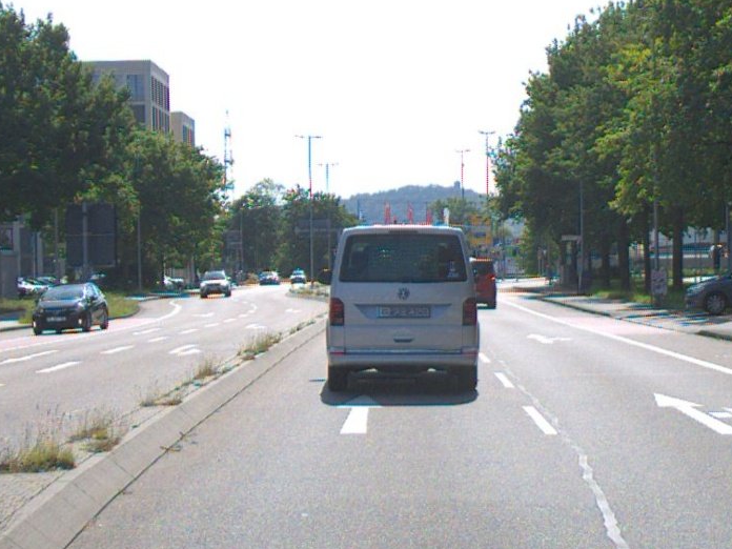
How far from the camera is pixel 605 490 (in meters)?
11.4

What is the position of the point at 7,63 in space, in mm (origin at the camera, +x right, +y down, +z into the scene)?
(-15998, -9001, 76823)

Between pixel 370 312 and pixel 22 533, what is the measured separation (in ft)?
36.9

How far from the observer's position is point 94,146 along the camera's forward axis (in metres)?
77.7

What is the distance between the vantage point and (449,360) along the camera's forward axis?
19514 millimetres

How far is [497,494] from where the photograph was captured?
11.1 meters

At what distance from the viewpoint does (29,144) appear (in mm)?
74786

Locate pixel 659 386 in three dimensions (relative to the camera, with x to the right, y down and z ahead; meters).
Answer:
(3.58, 1.30, 20.52)

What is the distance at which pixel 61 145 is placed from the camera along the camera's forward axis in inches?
3048

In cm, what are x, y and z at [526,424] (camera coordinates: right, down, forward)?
(153, 137, 1623)

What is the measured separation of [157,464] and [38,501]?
11.3ft

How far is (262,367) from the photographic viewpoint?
24.5 meters

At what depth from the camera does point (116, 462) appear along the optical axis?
11.7 m

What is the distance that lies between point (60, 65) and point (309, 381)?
58886mm

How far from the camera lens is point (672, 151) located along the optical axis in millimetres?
59154
